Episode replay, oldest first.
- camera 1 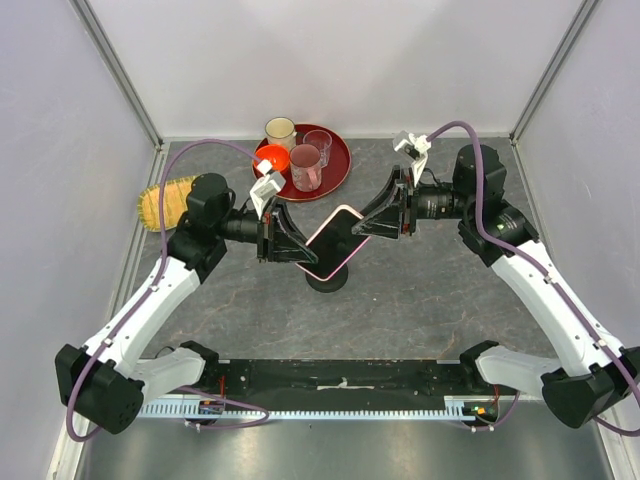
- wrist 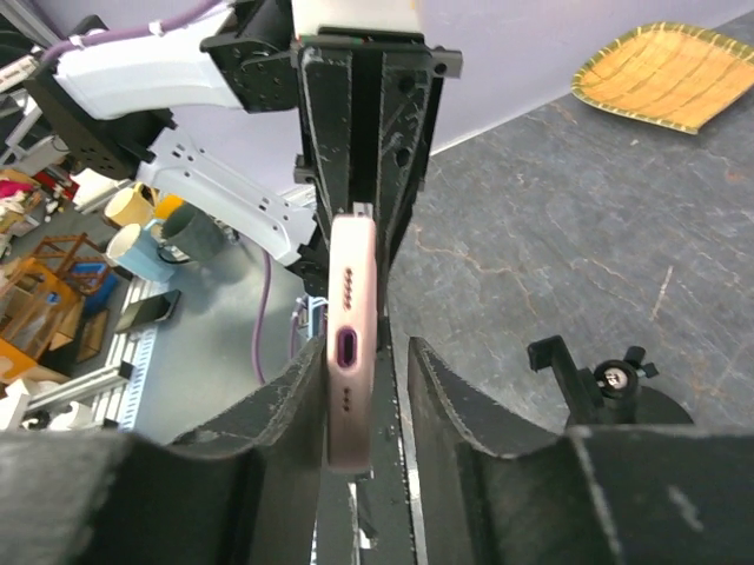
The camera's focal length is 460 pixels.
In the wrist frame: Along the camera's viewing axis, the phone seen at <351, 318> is 12 cm out.
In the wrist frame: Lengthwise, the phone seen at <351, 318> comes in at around 7 cm.
